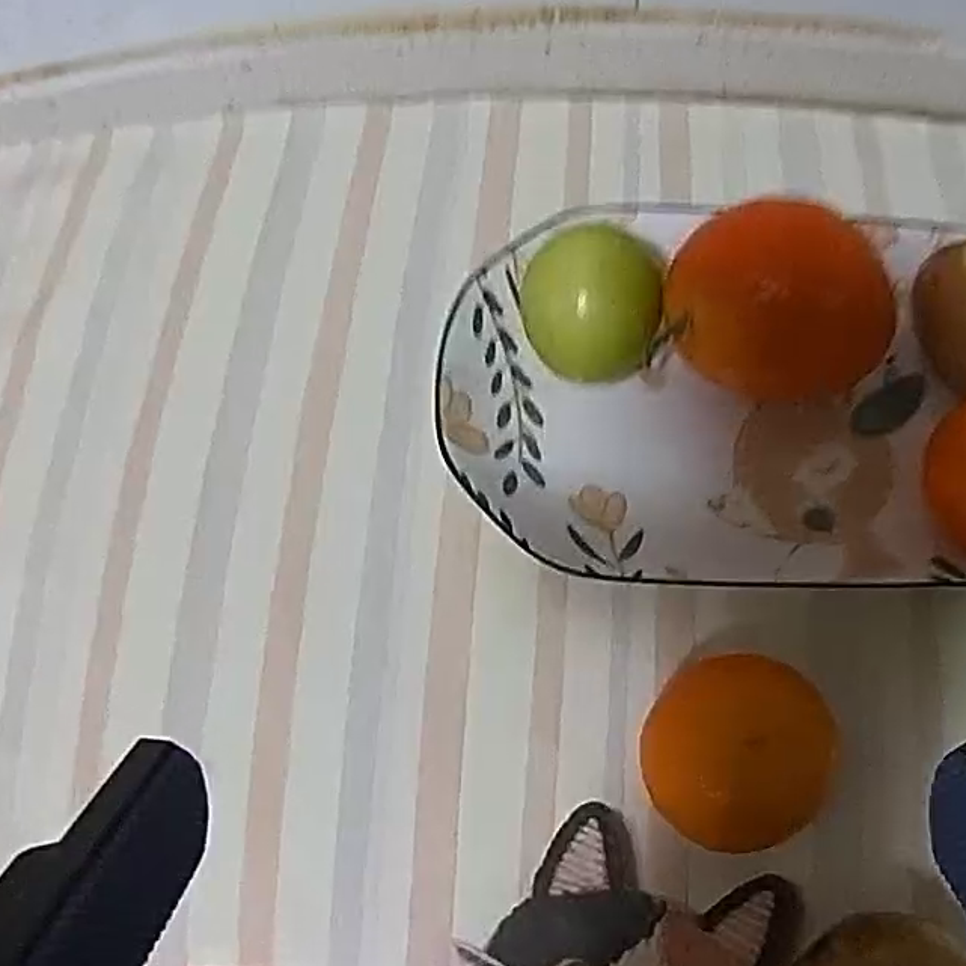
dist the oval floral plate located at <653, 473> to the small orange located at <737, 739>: 11.0 centimetres.
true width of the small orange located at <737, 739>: 6.0 centimetres.
